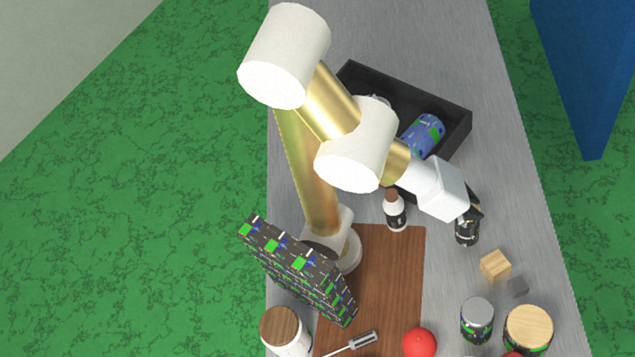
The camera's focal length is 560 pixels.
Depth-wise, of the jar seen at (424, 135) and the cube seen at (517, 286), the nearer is the cube.
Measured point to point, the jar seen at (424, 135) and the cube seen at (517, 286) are 0.41 metres apart.
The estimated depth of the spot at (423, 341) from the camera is 1.13 metres.
